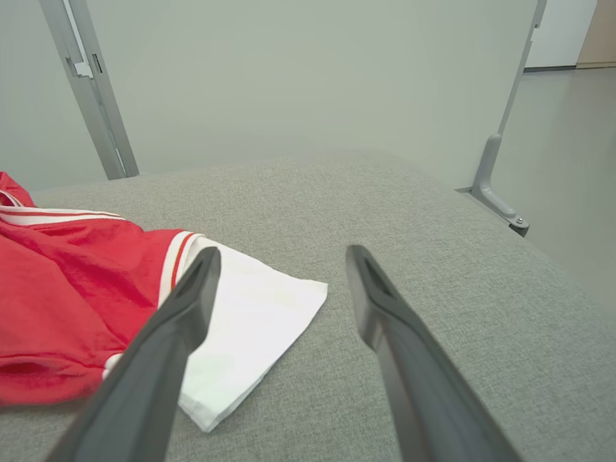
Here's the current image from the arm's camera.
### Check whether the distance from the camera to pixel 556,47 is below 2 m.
No.

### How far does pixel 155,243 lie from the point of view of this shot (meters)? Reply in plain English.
That's 0.247 m.

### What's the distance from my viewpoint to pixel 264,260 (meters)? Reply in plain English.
Pixel 264,260 sits about 0.269 m away.

